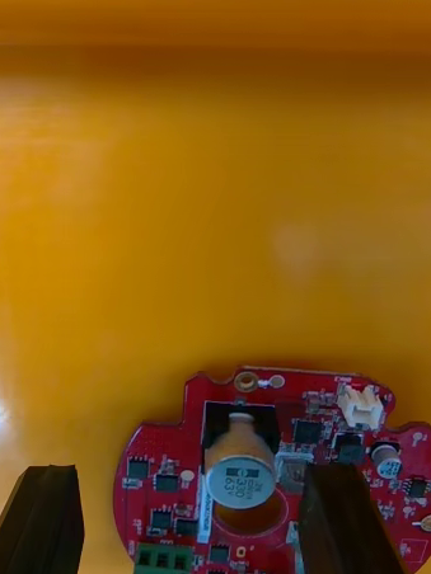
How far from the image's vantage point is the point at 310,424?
12.8 centimetres

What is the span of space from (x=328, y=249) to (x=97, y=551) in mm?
112

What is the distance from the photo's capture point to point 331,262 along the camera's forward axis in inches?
4.70

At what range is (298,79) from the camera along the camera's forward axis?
9.9 cm

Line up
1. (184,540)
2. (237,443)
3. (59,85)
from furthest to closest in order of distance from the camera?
1. (184,540)
2. (237,443)
3. (59,85)

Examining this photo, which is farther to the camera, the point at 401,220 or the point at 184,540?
the point at 184,540

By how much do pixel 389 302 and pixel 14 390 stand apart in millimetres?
95

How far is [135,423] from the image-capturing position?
132mm

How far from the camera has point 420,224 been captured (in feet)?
0.389

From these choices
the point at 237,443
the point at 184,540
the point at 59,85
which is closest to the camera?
the point at 59,85

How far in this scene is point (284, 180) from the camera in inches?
4.26

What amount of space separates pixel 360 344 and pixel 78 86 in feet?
0.302

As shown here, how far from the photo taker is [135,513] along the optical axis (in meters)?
0.141

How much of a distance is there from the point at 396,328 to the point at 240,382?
4.3 centimetres

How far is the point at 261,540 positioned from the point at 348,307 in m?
0.072

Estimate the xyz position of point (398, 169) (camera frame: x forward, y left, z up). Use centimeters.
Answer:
(11.1, -4.1, 2.6)

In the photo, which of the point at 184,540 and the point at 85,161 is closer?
the point at 85,161

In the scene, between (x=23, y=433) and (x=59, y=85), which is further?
(x=23, y=433)

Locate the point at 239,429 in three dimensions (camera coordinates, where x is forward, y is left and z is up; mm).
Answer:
(119, -5, -33)

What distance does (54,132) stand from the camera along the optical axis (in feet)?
0.317

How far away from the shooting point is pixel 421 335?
0.134 metres

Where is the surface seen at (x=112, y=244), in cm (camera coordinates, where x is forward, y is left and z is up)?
(10.9, 2.3, 0.9)

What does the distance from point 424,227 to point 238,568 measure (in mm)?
108
